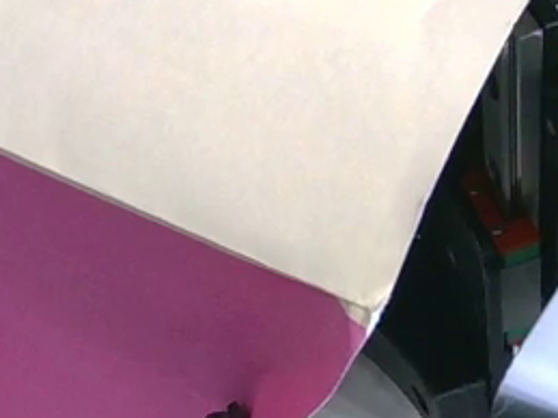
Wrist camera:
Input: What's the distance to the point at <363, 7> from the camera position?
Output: Roughly 11.7 cm from the viewpoint.
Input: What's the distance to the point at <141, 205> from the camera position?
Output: Roughly 11.1 cm from the viewpoint.
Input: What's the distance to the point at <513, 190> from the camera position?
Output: Roughly 16.1 cm from the viewpoint.
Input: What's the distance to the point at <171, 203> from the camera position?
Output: Roughly 11.0 cm from the viewpoint.
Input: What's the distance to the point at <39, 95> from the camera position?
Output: Roughly 12.0 cm from the viewpoint.
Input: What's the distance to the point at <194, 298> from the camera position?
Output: Roughly 11.6 cm from the viewpoint.
